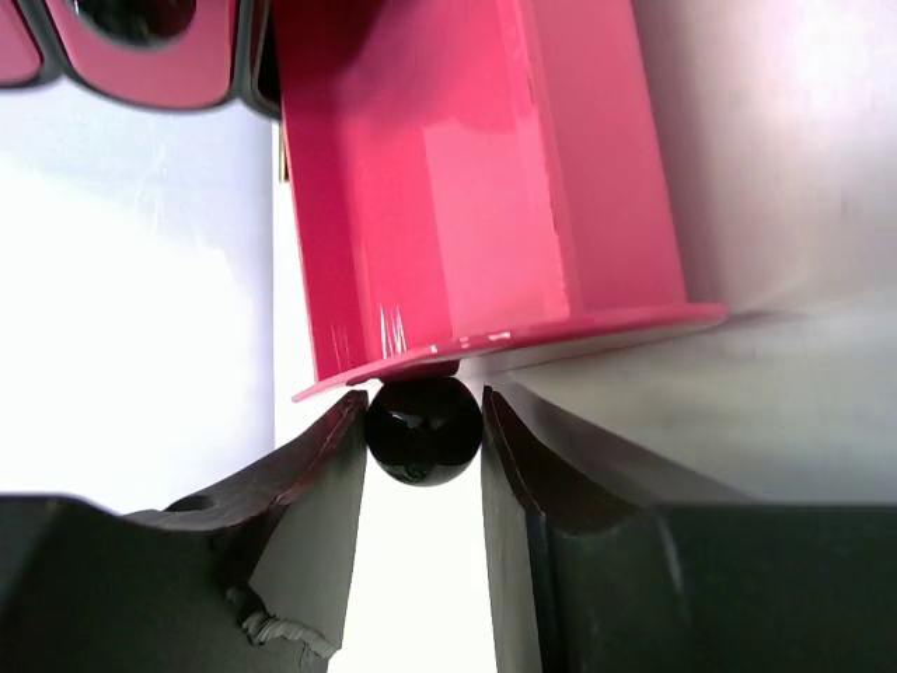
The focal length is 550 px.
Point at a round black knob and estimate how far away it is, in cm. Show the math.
Pixel: (422, 421)
Edges: (418, 381), (430, 484)
Apparent span = sqrt((430 - 418)**2 + (484 - 381)**2) = 104 px
Real span ~ 2.5 cm
Depth = focal length * real span / apparent span = 550 * 2.5 / 104 = 13.2 cm
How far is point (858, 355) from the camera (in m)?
0.072
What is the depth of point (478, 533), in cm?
17.7
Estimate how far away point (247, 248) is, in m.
0.683
